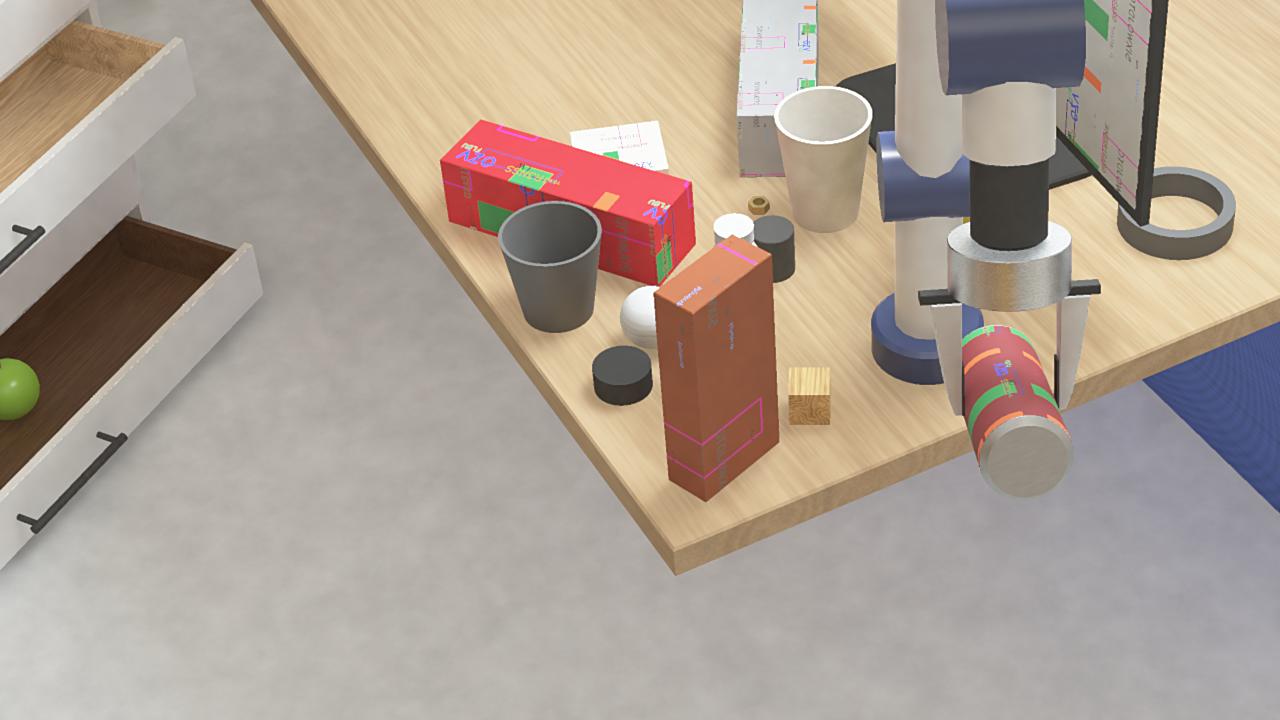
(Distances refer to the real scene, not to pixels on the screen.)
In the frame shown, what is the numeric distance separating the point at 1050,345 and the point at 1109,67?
0.231 metres

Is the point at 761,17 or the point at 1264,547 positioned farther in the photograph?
the point at 1264,547

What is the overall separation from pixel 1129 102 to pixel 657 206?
0.396 m

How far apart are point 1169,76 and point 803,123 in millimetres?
370

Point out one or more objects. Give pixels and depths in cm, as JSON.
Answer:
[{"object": "box", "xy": [772, 75], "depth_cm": 216.5}]

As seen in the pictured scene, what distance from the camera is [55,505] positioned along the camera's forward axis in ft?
9.210

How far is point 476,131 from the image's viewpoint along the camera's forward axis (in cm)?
213.2

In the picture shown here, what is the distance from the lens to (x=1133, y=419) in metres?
2.882

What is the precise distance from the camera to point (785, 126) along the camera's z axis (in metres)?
2.084

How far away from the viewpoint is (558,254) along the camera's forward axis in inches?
80.85

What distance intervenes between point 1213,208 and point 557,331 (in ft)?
1.845

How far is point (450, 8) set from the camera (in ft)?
7.874

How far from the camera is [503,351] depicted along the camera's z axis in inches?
119.94

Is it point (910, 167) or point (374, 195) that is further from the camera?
point (374, 195)

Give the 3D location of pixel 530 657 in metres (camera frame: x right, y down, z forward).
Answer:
(-0.118, 0.319, 2.670)

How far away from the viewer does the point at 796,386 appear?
191.7cm

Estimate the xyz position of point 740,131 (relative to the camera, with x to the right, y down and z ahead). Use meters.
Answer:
(0.086, -0.196, 2.136)

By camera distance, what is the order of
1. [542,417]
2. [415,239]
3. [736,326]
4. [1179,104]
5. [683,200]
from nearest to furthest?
1. [736,326]
2. [683,200]
3. [1179,104]
4. [542,417]
5. [415,239]
